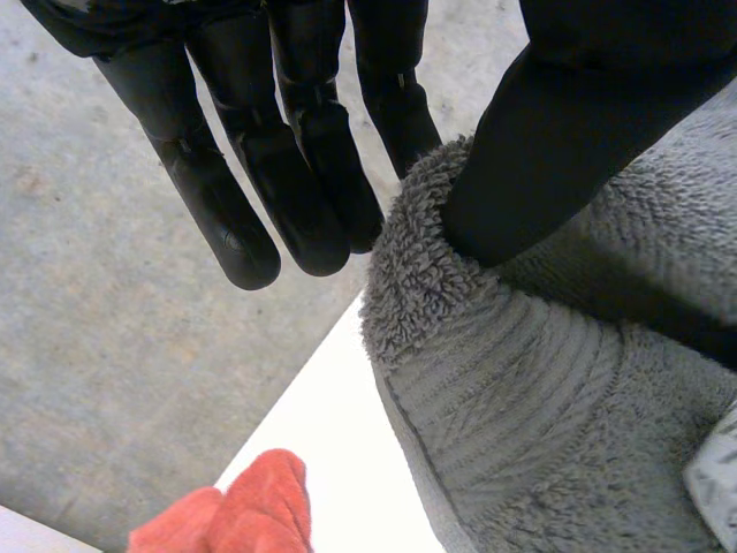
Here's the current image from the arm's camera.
Prompt: is point column 165, row 383 nearer to camera compared to point column 498, row 68
Return JSON.
Response: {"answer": true}

Prompt: Tell me the distance from the viewpoint to point column 129, row 118. Use inches. Return JSON.
Response: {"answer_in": 22}

Prompt: which is deeper point column 175, row 190 or point column 395, row 470
Return JSON.
Response: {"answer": "point column 175, row 190"}

Prompt: What distance is there between point column 175, row 190 and point column 165, row 383 in inches? Return JSON.
Response: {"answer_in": 10}

Prompt: What's the depth to point column 135, row 166 in inches? Return JSON.
Response: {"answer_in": 22}

